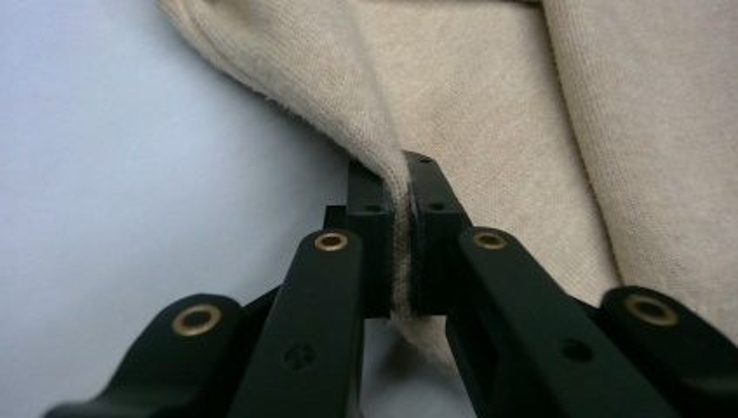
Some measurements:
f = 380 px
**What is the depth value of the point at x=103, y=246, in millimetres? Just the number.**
99

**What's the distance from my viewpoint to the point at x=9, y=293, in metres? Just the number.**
0.091

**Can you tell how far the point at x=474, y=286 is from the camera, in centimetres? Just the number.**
7.0

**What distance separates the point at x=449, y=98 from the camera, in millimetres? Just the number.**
138

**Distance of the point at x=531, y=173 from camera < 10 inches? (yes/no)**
Yes

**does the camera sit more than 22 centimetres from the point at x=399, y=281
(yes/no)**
No

